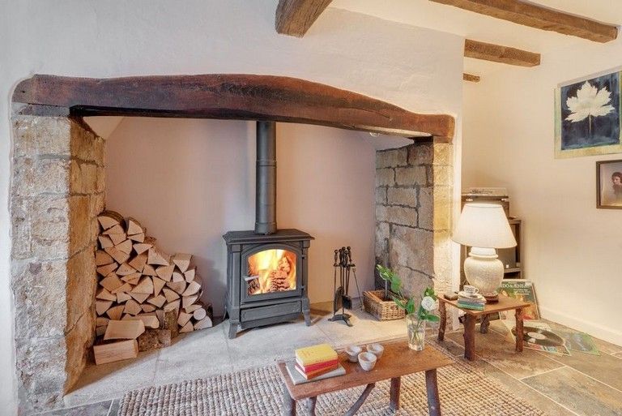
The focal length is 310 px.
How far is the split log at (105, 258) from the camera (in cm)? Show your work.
Edge pixels: (95, 259), (113, 259)
Real size ≈ 13.6 cm
Apparent size = 113 - 95 = 18 px
Depth = focal length * real size / apparent size = 310 * 13.6 / 18 = 234.2 cm
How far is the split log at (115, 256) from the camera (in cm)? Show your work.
Edge pixels: (104, 249), (127, 260)
Real size ≈ 19.7 cm
Apparent size = sqrt((127 - 104)^2 + (260 - 249)^2) = 25 px
Depth = focal length * real size / apparent size = 310 * 19.7 / 25 = 244.3 cm
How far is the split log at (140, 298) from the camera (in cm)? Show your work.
Edge pixels: (129, 292), (151, 294)
Real size ≈ 17.2 cm
Apparent size = sqrt((151 - 129)^2 + (294 - 292)^2) = 22 px
Depth = focal length * real size / apparent size = 310 * 17.2 / 22 = 242.4 cm
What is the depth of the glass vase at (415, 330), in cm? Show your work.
Edge pixels: (415, 315), (415, 351)
Real size ≈ 18.2 cm
Apparent size = 351 - 315 = 36 px
Depth = focal length * real size / apparent size = 310 * 18.2 / 36 = 156.7 cm
